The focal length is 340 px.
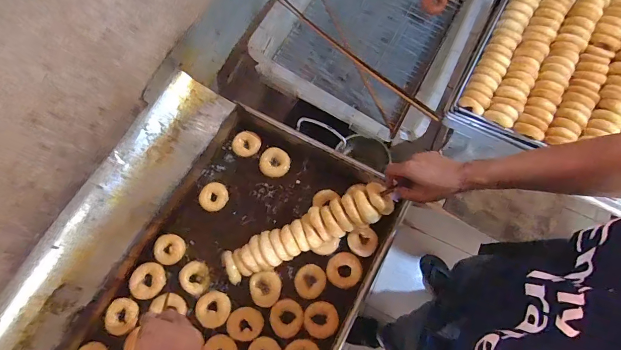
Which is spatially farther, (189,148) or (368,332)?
(368,332)

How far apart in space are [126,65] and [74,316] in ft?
1.600

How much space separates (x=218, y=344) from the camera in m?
0.721

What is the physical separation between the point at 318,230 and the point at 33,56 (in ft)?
1.803

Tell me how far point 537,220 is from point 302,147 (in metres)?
1.115

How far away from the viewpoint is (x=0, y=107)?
485 mm

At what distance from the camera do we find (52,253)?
0.675 m

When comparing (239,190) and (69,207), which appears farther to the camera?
(239,190)

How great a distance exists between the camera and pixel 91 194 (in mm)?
711

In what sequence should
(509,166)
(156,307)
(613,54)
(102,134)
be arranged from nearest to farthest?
(509,166) < (102,134) < (156,307) < (613,54)

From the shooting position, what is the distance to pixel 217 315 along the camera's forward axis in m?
0.741

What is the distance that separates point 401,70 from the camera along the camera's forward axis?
3.256 feet

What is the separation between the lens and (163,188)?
772mm

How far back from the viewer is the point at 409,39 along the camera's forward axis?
3.363ft

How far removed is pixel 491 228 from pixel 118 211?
1.417m

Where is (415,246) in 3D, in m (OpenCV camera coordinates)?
(0.485, 0.332, 1.585)

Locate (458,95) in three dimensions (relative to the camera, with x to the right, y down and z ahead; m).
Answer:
(0.377, -0.203, 0.872)

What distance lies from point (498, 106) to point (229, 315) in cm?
80.2

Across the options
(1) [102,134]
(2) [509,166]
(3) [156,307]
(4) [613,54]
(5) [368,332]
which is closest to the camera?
(2) [509,166]

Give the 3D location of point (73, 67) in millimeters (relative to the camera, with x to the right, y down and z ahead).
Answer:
(-385, -174, 557)

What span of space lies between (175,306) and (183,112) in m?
0.436

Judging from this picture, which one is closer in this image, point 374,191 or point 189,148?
point 374,191

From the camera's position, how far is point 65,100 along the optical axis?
1.868 feet
